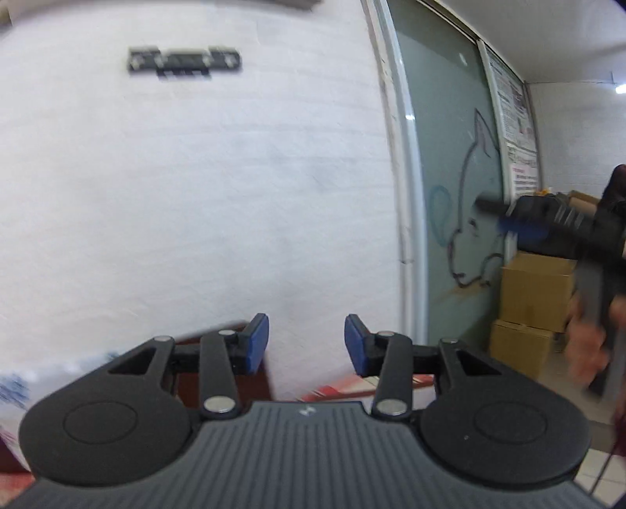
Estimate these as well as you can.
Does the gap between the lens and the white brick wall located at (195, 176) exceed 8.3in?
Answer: yes
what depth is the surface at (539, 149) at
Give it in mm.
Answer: 1640
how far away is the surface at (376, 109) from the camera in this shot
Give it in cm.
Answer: 76.1
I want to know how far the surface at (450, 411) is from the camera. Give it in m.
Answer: 0.054
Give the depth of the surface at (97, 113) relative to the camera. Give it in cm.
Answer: 39.6
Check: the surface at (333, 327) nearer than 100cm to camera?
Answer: yes
